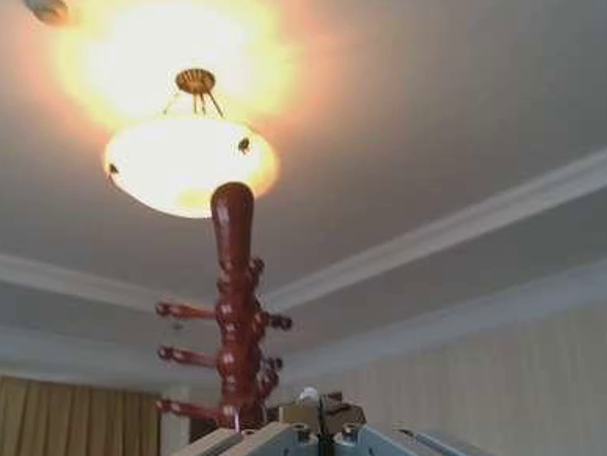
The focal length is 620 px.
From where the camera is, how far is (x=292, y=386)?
17.246 ft

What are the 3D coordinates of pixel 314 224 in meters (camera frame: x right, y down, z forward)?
(0.055, -0.012, 3.328)

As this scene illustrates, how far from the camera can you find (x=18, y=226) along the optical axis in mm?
3159

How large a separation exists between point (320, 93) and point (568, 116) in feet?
3.385

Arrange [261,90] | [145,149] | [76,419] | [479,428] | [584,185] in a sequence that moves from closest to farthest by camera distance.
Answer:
[145,149], [261,90], [584,185], [479,428], [76,419]

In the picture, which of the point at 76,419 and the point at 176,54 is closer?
the point at 176,54

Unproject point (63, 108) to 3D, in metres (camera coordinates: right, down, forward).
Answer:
(-0.905, -0.447, 2.316)

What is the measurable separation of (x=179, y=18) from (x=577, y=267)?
2.833 m

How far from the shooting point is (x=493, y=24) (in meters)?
2.070

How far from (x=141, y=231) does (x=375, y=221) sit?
4.110ft

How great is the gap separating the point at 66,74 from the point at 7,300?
216.7 cm

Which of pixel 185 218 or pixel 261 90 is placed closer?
pixel 261 90

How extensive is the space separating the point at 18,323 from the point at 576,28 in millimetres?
3842

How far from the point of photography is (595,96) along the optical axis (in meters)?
2.439

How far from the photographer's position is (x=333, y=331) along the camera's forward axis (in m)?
4.736

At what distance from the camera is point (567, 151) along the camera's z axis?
278.1 centimetres

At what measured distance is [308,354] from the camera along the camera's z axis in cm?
532.2

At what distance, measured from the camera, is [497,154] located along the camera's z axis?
2779mm

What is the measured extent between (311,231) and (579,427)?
1.939m

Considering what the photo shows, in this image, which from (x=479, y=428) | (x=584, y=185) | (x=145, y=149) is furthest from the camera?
(x=479, y=428)

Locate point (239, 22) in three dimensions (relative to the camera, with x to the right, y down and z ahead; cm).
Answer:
(-20.6, -64.9, 199.1)

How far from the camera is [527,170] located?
2921 mm

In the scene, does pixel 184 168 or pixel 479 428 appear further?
pixel 479 428
